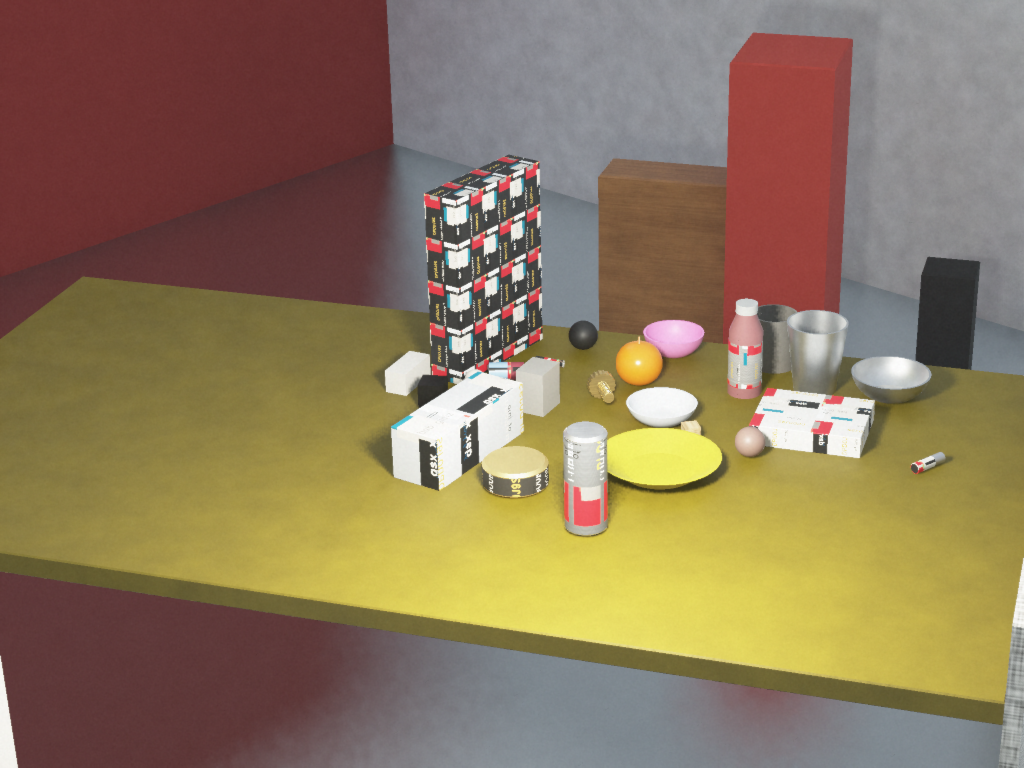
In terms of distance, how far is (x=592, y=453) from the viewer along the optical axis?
2385 millimetres

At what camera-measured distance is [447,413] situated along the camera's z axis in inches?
101.78

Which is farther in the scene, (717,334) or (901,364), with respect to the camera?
(717,334)

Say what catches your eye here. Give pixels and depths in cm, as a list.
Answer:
- block (407,373): 279.9 cm
- can (515,472): 251.8 cm

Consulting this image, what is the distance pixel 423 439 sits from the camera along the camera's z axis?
99.69 inches

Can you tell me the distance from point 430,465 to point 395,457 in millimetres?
56

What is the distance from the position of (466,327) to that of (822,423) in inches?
20.40

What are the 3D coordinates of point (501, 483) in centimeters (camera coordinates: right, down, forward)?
(-1.3, 12.5, 251.9)

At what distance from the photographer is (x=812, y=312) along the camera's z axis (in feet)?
9.152

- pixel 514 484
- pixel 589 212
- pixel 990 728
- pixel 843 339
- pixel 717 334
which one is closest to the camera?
pixel 514 484

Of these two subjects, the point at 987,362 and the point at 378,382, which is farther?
the point at 987,362

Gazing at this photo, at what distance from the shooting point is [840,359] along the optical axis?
108.57 inches

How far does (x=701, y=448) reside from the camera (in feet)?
8.553

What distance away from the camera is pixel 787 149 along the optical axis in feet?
14.669

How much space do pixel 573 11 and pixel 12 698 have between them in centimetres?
298.1

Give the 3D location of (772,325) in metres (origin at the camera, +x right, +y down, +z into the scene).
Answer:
(0.366, -0.082, 2.814)

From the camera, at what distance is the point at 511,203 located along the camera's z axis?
282.2 cm

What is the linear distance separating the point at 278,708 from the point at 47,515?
1.320m
